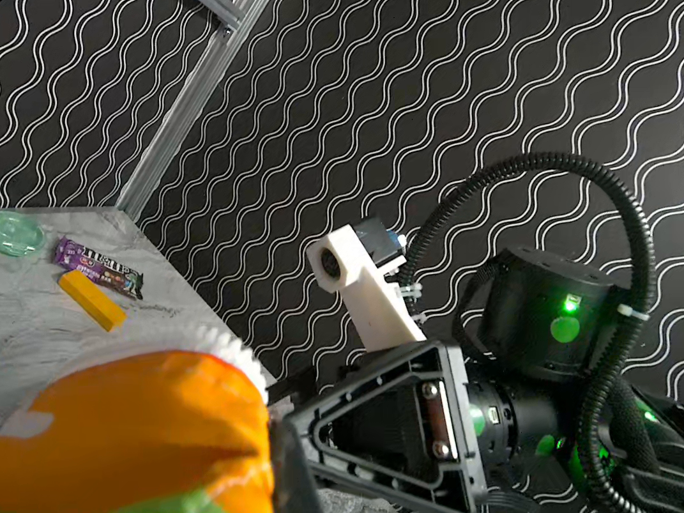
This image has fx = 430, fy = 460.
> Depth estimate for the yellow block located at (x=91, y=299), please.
It's about 51cm away.
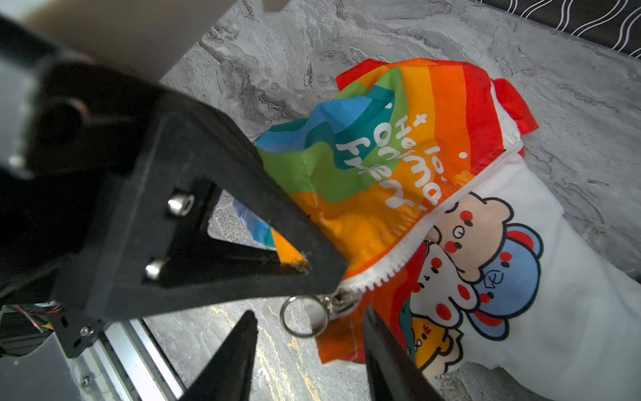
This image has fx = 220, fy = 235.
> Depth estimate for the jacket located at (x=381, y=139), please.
It's about 22cm away.
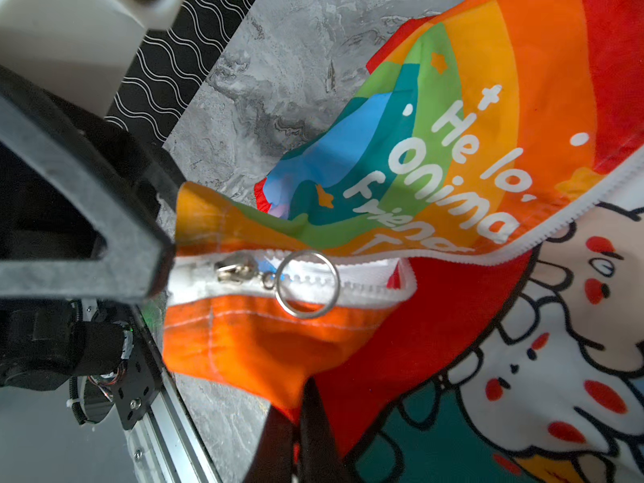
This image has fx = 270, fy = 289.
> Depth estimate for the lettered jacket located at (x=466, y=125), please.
It's about 19cm away.
